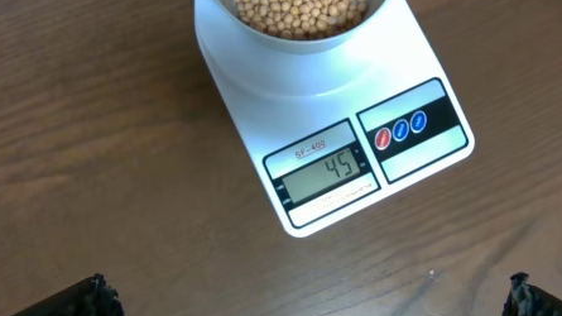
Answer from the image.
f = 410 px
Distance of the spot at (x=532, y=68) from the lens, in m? 0.310 meters
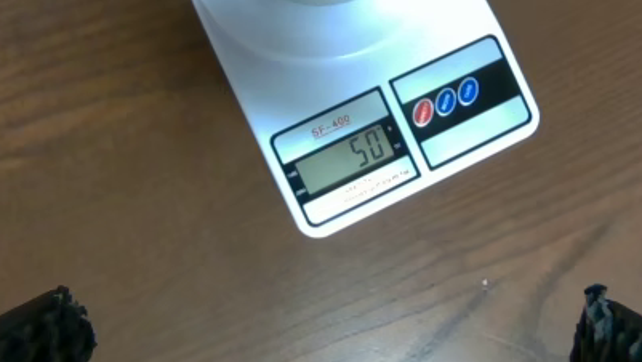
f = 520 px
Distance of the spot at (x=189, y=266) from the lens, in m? 0.296 meters
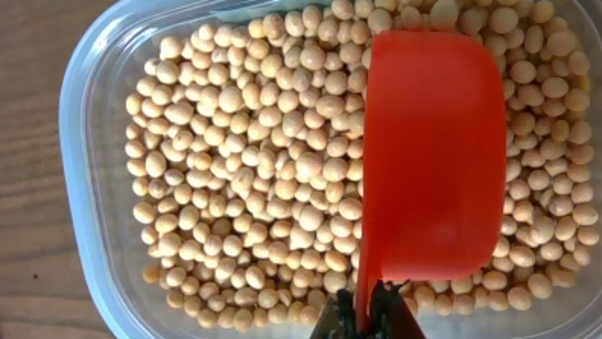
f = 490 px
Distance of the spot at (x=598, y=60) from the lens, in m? 0.117 meters
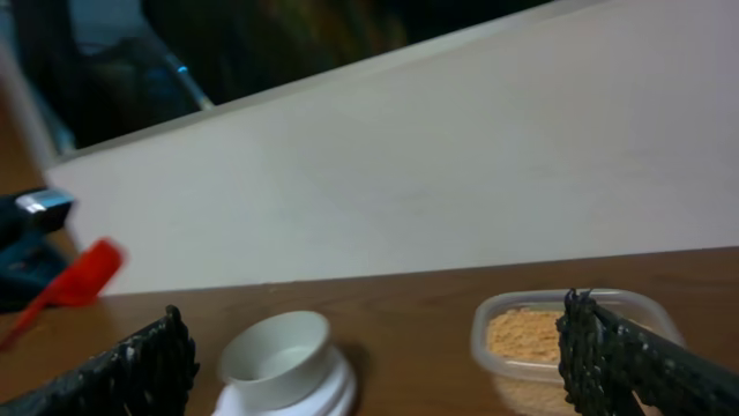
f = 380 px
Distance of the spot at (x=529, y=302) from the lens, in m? 0.394 meters
